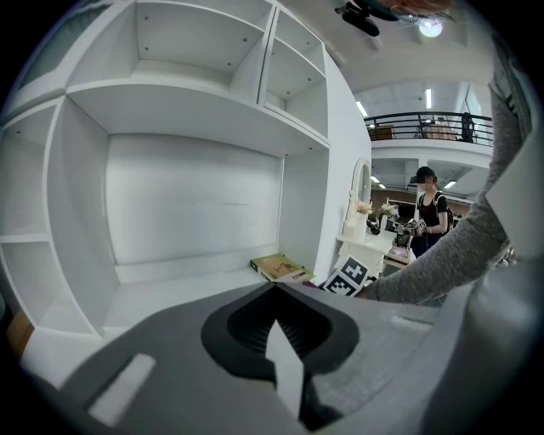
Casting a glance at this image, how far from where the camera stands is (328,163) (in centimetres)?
40.4

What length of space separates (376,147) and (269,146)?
3.90 m

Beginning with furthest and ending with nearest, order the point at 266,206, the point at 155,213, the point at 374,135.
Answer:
1. the point at 374,135
2. the point at 266,206
3. the point at 155,213

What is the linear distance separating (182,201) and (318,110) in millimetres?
594

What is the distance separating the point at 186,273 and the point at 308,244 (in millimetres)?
484

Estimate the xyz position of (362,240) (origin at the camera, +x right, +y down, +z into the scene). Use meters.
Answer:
(0.766, 0.183, 0.984)

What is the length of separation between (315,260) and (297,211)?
0.21m

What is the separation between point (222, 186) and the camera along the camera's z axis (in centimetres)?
45.2

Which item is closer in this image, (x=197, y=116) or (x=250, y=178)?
(x=197, y=116)

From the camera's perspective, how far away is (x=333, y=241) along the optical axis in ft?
3.61

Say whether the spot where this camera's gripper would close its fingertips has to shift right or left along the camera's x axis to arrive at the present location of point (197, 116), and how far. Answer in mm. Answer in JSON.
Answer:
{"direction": "left", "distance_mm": 193}

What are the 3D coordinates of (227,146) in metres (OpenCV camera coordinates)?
(-0.176, -0.273, 0.429)

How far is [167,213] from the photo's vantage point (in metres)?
0.35

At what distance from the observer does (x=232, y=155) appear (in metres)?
0.45

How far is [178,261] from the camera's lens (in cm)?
38.1

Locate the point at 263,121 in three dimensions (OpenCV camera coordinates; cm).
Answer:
(-2.6, -24.2, 27.1)

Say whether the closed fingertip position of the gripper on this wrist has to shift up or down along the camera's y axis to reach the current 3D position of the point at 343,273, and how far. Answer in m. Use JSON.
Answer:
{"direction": "down", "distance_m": 0.062}

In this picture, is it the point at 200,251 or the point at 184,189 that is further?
the point at 200,251

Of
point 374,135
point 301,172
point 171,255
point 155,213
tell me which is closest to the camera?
point 155,213

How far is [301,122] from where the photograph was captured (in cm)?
30.0

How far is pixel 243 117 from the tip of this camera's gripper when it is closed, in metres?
0.34

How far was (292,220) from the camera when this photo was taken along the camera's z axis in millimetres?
562

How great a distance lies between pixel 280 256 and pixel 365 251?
0.79 metres

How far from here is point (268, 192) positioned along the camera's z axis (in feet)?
1.90

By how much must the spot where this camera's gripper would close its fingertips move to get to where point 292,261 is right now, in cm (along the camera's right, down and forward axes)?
(7.7, 14.3, 46.6)

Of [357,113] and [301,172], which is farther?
[357,113]

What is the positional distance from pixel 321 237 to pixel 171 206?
21.31 inches
